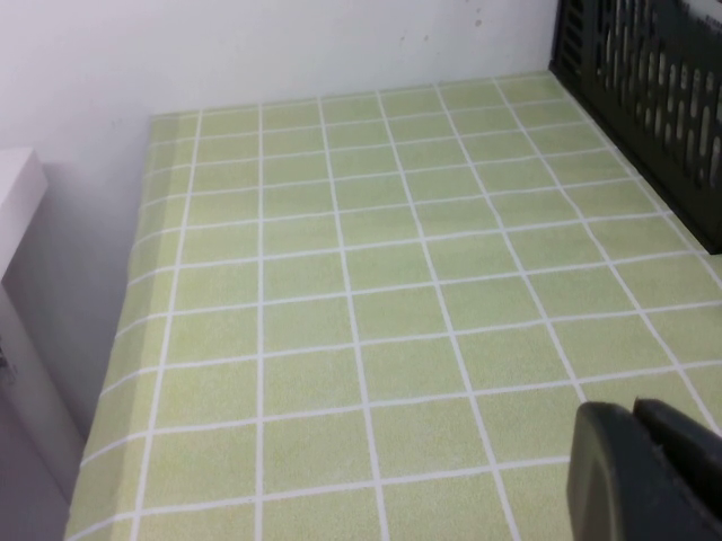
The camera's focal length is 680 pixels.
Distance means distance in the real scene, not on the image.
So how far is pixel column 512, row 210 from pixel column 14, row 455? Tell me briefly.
Close to 23 in.

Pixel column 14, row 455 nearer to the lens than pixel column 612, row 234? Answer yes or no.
No.

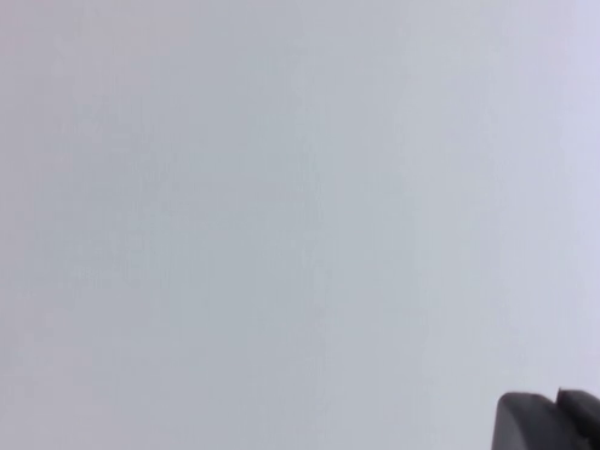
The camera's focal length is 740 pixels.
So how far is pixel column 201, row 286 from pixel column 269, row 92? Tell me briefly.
Close to 5 in.

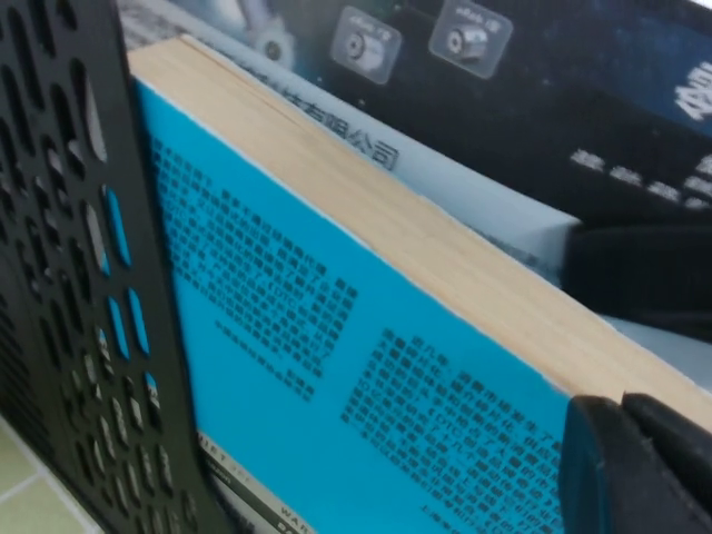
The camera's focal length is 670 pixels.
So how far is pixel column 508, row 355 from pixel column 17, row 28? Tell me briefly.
Close to 6 in.

